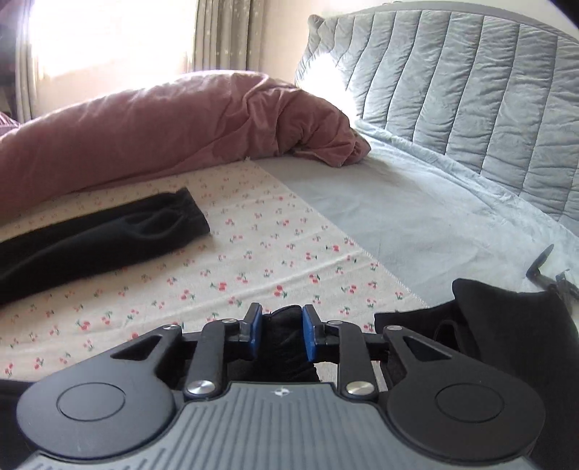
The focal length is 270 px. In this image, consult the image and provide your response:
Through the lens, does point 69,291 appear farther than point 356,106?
No

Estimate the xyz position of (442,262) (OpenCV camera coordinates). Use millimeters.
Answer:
(229, 20, 339)

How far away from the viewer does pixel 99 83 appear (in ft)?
5.041

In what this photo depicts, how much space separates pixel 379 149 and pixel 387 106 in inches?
9.11

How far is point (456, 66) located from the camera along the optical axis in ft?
1.859

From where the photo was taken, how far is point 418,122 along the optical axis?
2.415 ft

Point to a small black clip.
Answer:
[534,271]

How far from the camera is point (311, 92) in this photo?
125.6 centimetres

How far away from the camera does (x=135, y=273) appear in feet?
0.943

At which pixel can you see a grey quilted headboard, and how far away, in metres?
[470, 90], 0.548 metres

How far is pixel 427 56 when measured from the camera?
64.9 cm

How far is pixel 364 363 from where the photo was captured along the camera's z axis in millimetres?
68

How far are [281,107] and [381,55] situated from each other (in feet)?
2.091

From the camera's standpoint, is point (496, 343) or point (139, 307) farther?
point (139, 307)

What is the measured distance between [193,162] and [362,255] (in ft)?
1.343

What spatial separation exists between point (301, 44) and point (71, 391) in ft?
6.753

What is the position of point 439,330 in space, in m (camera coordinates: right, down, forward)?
(0.146, 0.077, 0.212)

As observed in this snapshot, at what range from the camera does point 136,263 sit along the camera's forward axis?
0.981 ft
